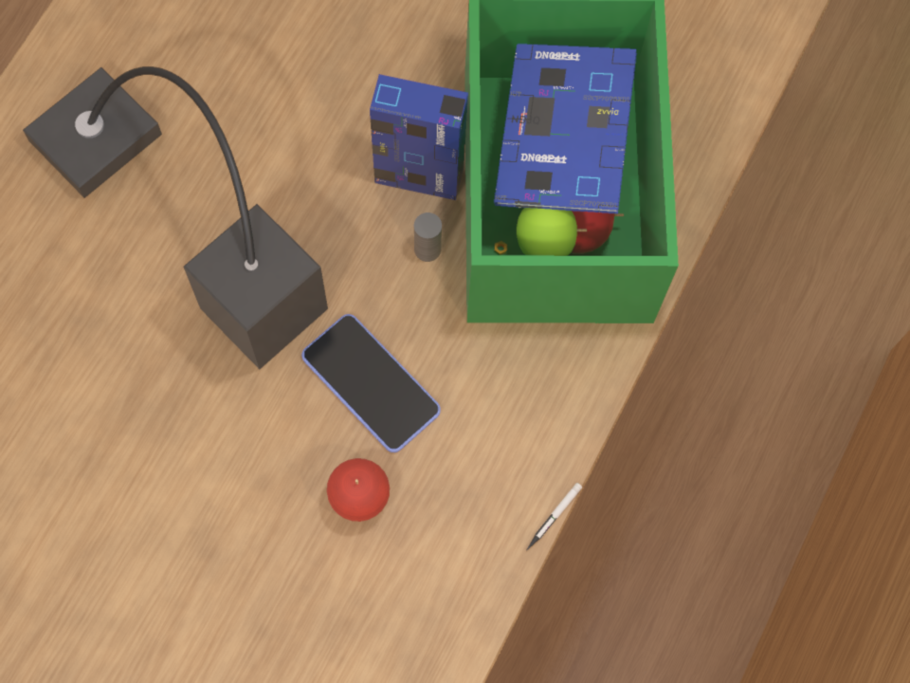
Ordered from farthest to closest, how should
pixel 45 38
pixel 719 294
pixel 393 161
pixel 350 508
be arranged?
pixel 719 294, pixel 45 38, pixel 393 161, pixel 350 508

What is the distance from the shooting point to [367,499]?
1542mm

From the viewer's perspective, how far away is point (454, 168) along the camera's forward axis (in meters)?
1.626

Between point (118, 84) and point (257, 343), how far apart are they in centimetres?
31.9

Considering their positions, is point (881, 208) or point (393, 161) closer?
point (393, 161)

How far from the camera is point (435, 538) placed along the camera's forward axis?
1586 mm

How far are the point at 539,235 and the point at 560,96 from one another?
0.497ft

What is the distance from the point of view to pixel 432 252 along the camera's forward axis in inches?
65.31

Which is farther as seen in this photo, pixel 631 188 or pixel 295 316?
pixel 631 188

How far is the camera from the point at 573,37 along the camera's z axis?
5.459 ft

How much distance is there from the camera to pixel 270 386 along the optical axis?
5.360ft

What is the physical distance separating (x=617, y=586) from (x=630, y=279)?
1.083m

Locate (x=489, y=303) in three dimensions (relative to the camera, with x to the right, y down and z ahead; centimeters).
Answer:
(3.6, -3.9, 160.1)

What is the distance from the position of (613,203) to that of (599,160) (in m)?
0.050

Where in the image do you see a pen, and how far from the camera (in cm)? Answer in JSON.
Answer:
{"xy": [555, 514], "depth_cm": 158.9}

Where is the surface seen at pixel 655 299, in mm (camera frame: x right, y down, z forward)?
(205, -43, 1592)

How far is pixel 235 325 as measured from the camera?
5.080ft

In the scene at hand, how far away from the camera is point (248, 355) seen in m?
1.622

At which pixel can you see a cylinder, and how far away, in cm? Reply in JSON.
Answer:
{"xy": [427, 236], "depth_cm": 161.8}
